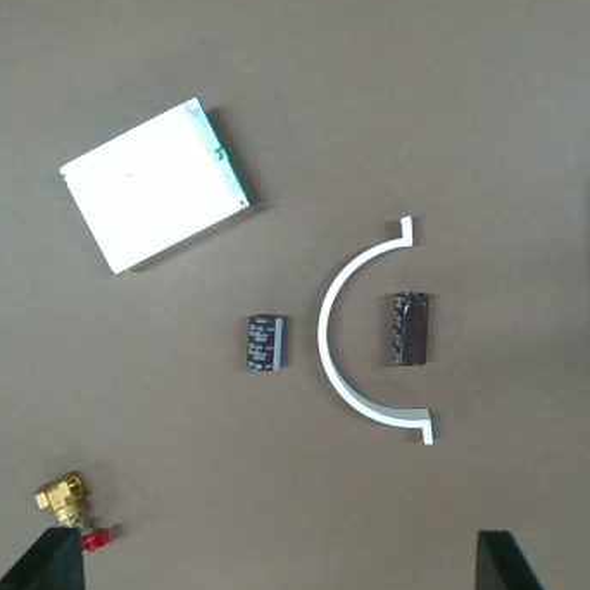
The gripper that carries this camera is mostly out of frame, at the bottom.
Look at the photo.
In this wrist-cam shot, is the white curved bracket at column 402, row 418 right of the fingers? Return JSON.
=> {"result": true}
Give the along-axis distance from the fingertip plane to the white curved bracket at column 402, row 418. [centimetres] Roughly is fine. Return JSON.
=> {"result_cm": 42}
